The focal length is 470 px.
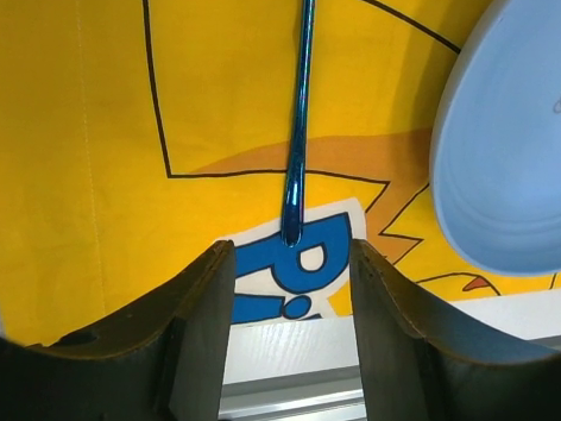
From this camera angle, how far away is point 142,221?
0.658 ft

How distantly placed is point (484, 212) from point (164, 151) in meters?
0.17

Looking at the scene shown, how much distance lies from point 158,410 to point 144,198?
13.4 cm

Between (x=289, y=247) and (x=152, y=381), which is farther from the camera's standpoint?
(x=289, y=247)

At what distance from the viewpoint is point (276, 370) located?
301mm

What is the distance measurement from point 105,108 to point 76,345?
11.7 centimetres

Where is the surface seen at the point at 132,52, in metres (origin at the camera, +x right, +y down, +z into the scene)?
(-0.050, -0.054, 0.157)

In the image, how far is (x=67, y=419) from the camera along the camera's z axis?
5.0cm

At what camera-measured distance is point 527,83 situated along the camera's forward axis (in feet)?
0.67

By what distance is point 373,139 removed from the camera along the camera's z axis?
20.5cm

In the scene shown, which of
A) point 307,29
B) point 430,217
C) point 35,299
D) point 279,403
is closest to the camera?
point 307,29

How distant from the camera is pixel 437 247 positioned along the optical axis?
26.5 cm

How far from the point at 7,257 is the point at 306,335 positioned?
0.17 meters

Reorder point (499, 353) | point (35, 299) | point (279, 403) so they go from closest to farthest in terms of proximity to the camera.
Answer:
1. point (499, 353)
2. point (35, 299)
3. point (279, 403)

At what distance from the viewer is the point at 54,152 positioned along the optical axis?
0.17 meters

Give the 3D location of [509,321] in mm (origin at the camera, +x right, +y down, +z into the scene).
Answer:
(170, 82, 343)

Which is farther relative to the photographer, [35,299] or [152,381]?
[35,299]

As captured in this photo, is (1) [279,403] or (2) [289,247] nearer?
(2) [289,247]

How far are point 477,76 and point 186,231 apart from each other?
5.57 inches

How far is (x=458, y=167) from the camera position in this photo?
0.21 m

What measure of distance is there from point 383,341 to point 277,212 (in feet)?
0.42

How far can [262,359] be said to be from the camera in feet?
0.95

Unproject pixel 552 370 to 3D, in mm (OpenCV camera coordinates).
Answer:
(23, 14, 39)
